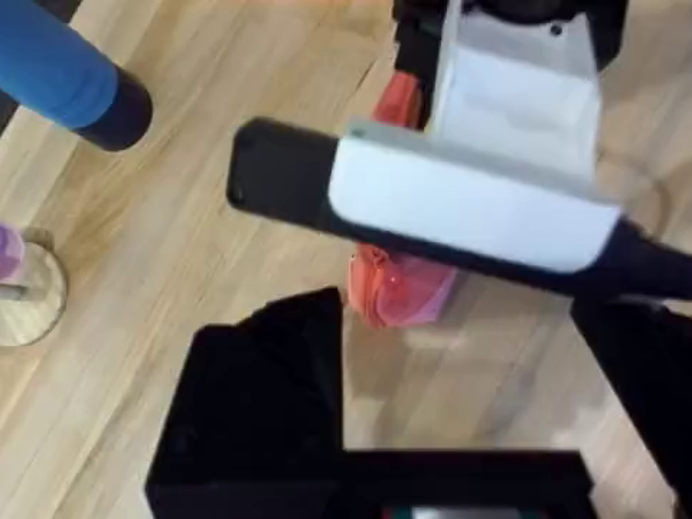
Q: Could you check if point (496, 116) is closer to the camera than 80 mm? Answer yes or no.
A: No
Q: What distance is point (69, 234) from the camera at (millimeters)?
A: ~505 mm
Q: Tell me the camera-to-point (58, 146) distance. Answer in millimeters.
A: ~523 mm
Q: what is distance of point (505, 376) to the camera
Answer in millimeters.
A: ~412 mm
